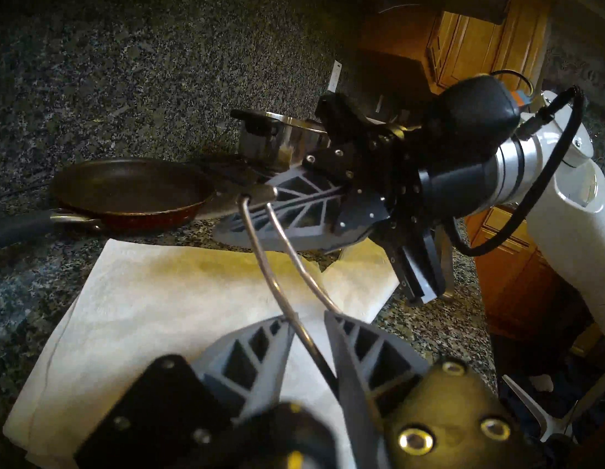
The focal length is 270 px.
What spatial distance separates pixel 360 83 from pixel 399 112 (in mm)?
1118

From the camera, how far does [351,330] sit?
104 millimetres

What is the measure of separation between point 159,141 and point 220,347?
1.736ft

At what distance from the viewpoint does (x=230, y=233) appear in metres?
0.138

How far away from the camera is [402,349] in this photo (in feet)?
0.279

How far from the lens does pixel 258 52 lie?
2.044 feet

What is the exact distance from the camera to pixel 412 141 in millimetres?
141

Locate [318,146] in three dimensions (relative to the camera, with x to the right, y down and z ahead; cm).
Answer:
(3.0, -15.8, 47.9)

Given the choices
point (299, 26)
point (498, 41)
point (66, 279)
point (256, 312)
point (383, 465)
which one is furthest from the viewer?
point (498, 41)

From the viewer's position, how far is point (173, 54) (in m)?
0.443

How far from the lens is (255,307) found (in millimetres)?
176

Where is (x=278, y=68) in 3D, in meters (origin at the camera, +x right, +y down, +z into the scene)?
(-0.068, -0.460, 0.715)

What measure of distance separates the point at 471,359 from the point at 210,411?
0.892 feet

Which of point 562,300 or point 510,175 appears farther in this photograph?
point 562,300

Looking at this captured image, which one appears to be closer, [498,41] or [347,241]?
[347,241]

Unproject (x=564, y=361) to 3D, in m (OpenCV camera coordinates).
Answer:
(1.674, 0.810, 1.308)

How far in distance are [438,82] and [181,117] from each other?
1668 millimetres

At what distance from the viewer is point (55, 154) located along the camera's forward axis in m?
0.342

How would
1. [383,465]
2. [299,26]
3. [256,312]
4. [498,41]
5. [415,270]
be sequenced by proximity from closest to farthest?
[383,465]
[415,270]
[256,312]
[299,26]
[498,41]

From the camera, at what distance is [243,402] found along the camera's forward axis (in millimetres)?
66

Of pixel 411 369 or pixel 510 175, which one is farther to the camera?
pixel 510 175

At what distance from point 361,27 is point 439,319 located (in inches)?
48.65

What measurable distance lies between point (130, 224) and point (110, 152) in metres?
0.247
